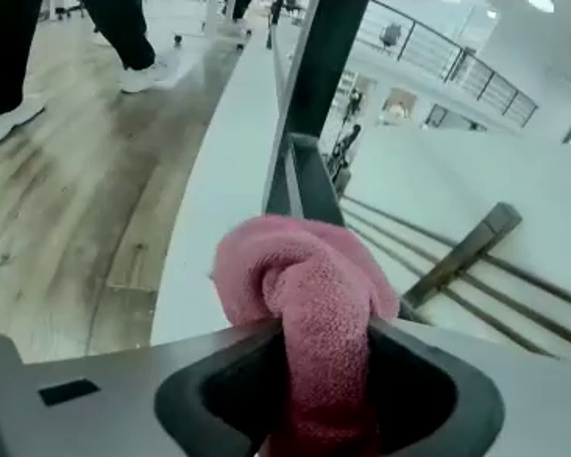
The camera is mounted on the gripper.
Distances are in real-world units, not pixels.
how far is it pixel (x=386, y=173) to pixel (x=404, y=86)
3.16 m
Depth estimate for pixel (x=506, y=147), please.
1.13 m
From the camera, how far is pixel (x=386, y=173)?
2.54 m
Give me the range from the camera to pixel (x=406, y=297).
1.94 m
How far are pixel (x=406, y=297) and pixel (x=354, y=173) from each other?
1.99 m
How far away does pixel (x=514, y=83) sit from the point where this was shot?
3.89 m
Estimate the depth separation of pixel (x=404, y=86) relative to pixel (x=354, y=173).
0.80 m
